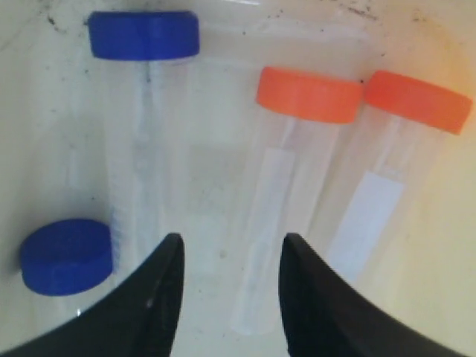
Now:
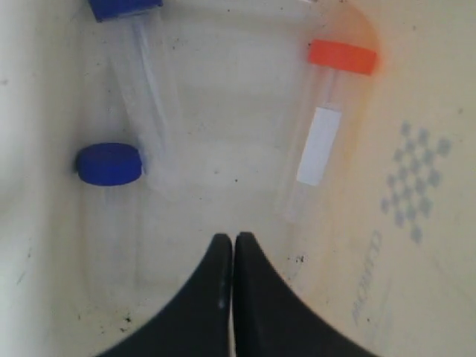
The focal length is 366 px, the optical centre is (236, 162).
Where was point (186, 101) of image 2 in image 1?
[181, 161]
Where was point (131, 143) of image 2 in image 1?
[102, 219]
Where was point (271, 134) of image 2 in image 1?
[302, 205]
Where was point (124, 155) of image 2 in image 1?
[90, 242]
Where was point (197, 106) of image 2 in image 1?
[197, 168]
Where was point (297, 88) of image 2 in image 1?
[342, 142]
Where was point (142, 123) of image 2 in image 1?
[118, 191]
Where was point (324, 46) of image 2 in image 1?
[390, 87]
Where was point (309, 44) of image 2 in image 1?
[361, 80]
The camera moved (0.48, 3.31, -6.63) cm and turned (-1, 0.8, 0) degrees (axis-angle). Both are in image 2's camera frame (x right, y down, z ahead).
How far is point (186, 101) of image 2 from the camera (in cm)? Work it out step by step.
In image 1: (181, 161)
Lens distortion: small
Corrected for the turn = (181, 161) rotated by (1, -0.8, 0) degrees = (176, 155)
Parallax in y = 155 - 101 = 54 px
Pixels from centre = 155 - 162 = -7 px
Depth = (focal length * move down - pixels from centre * move ahead) / parallax = (366 * 3.31 - (-7) * (-6.63)) / 54 = (1211.46 - 46.41) / 54 = 1165.05 / 54 = 21.6 cm
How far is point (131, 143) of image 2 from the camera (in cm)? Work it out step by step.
In image 1: (102, 219)
Lens distortion: small
Corrected for the turn = (102, 219) rotated by (1, -0.8, 0) degrees = (97, 213)
Parallax in y = 213 - 143 = 70 px
Pixels from centre = 213 - 162 = 51 px
Depth = (focal length * move down - pixels from centre * move ahead) / parallax = (366 * 3.31 - 51 * (-6.63)) / 70 = (1211.46 - (-338.13)) / 70 = 1549.59 / 70 = 22.1 cm
